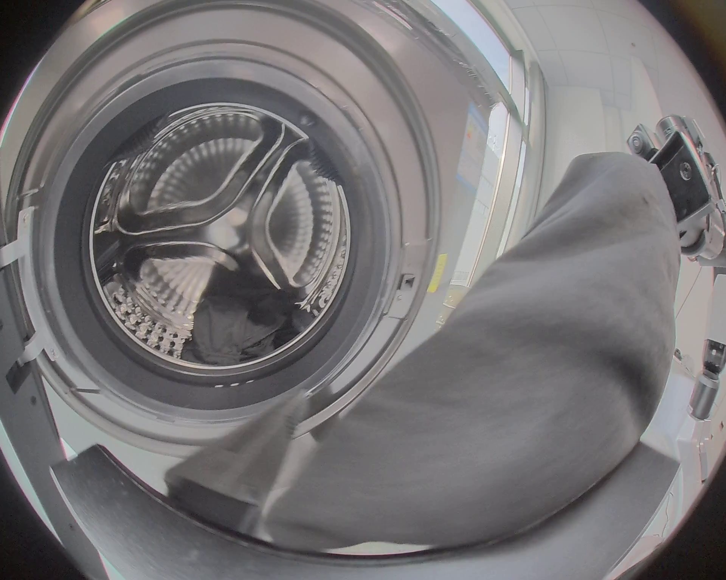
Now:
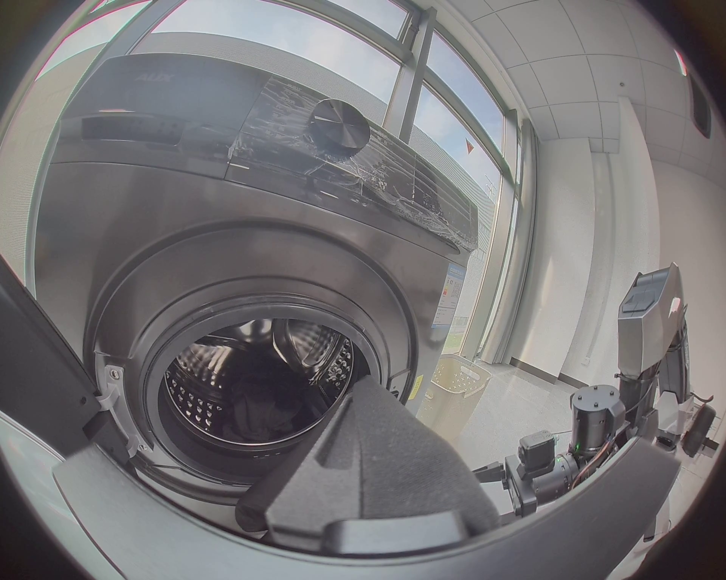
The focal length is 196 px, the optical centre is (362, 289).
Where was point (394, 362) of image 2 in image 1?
[409, 216]
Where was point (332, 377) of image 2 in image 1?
[326, 296]
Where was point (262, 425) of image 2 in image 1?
[229, 343]
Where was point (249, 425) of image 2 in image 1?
[212, 343]
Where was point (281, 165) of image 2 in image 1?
out of view
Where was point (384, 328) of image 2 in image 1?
[390, 147]
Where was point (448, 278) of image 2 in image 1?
[471, 120]
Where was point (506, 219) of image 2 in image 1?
[514, 158]
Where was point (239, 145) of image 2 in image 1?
out of view
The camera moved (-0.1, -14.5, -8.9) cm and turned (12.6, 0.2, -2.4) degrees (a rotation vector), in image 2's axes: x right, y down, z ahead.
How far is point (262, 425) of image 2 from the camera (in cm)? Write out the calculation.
Match in image 1: (229, 343)
Lens distortion: too large to triangulate
Depth ≈ 31.0 cm
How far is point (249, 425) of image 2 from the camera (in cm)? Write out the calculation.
Match in image 1: (212, 343)
Lens distortion: too large to triangulate
Depth ≈ 29.8 cm
